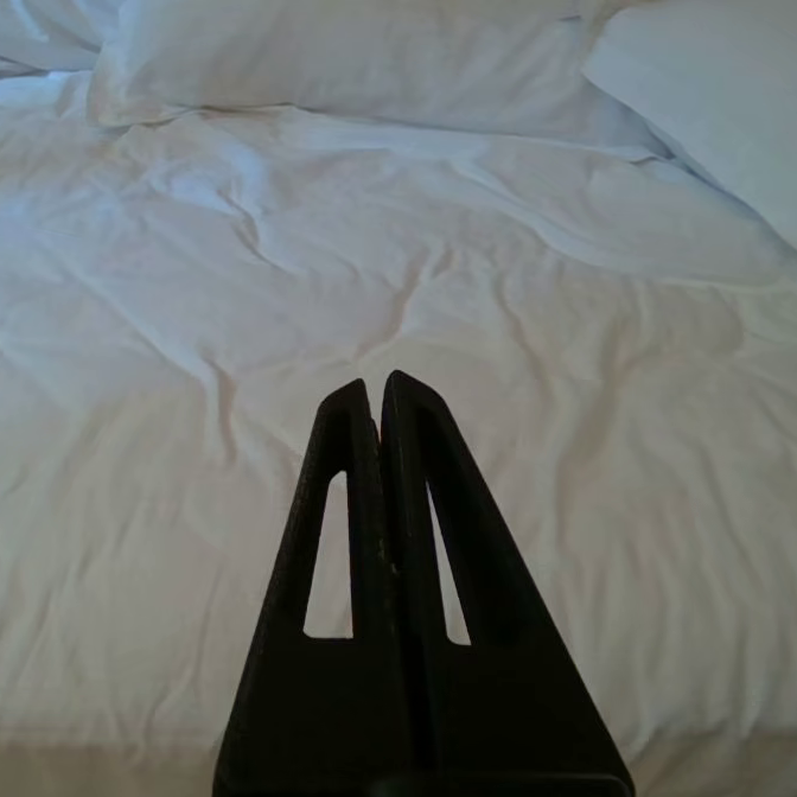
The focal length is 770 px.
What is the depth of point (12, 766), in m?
0.47
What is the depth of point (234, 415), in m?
0.60
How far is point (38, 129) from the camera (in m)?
1.03
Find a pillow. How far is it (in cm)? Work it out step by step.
Location: (446, 63)
Opposite edges: (101, 54), (578, 71)
Apparent span = sqrt((578 - 101)^2 + (71 - 54)^2) = 477 px
True span: about 64.1 cm
Depth = focal length * true span / apparent span = 770 * 64.1 / 477 = 103.5 cm
